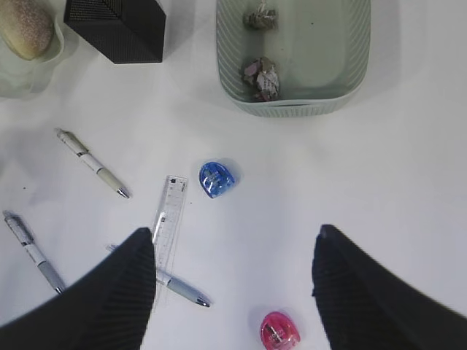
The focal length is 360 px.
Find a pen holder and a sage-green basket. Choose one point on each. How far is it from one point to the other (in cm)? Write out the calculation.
Pen holder: pixel (125, 29), depth ≈ 40.5 cm
Sage-green basket: pixel (318, 44), depth ≈ 44.5 cm
Gap across the image ≈ 22.6 cm
Depth gap = 44.5 − 40.5 = 4.0 cm
Straight-line distance = √(gap across the image² + depth gap²) = √(22.6² + 4.0²) = 23.0 cm
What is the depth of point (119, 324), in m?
0.087
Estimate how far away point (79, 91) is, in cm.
50.8
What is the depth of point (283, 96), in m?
0.443
